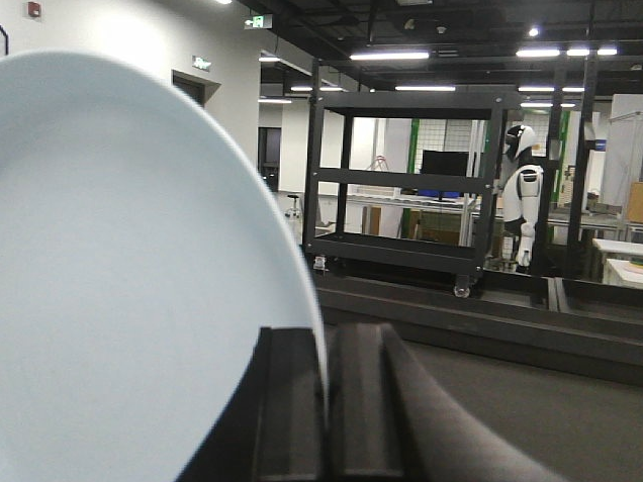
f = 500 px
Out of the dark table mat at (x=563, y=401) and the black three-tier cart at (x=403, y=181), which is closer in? The dark table mat is closer to the camera.
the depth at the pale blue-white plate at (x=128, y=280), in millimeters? 157 millimeters from the camera.
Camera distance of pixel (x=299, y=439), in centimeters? Around 7.8 centimeters.
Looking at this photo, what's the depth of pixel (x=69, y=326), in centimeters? Looks like 16.4 centimeters.
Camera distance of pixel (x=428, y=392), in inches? It's roughly 3.4 inches from the lens.
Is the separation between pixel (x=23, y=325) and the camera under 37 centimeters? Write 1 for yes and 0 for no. 1
